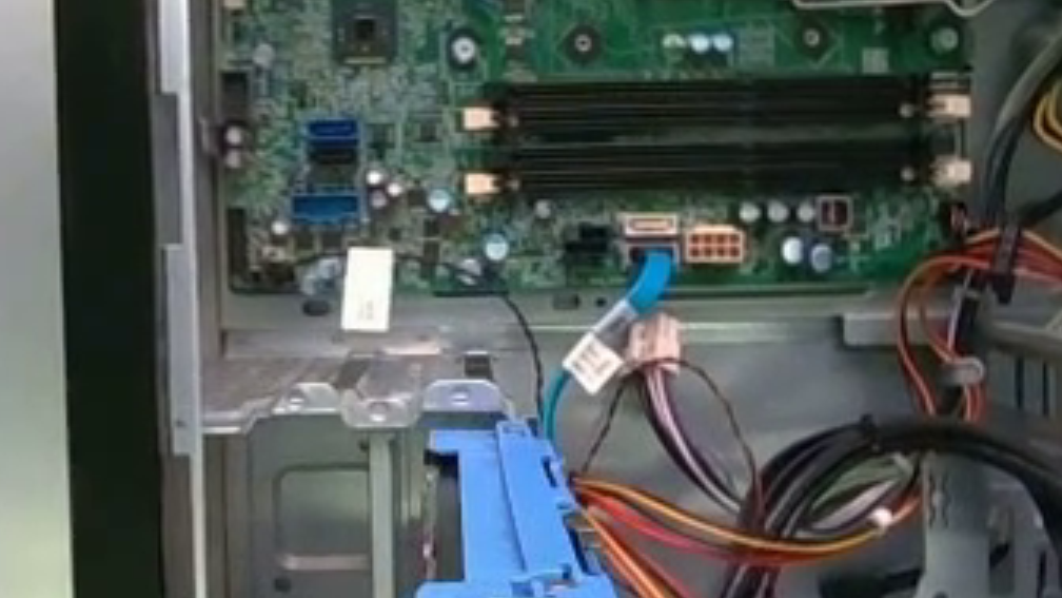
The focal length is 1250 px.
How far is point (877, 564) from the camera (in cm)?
42.3
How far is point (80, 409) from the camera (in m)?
0.257
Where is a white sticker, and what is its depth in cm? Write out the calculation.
Location: (368, 264)
Endpoints: (368, 248), (368, 330)
Apparent size = 330 − 248 = 82 px
True size ≈ 2.4 cm
Distance = focal length × true size / apparent size = 1250 × 2.4 / 82 = 36.6 cm
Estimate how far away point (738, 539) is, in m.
0.350
